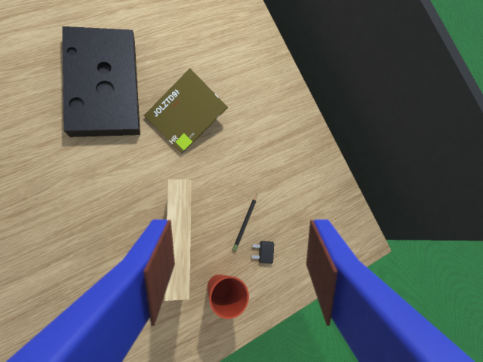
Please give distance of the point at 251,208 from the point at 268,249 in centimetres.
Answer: 9.1
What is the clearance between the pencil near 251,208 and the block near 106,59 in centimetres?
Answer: 26.9
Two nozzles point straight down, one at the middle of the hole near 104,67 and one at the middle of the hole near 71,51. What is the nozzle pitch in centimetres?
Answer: 6.6
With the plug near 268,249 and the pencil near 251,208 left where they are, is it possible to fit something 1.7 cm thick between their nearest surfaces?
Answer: Yes
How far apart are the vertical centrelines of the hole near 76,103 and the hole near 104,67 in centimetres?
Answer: 9.1
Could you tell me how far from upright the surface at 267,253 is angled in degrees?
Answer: 90
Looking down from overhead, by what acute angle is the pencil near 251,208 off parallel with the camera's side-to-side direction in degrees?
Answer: 67
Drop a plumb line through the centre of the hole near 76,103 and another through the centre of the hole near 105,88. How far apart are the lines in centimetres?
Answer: 6.0
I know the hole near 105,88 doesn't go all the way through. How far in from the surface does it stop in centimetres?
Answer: 0.7
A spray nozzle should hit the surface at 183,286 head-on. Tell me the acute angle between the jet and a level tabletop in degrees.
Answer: 90
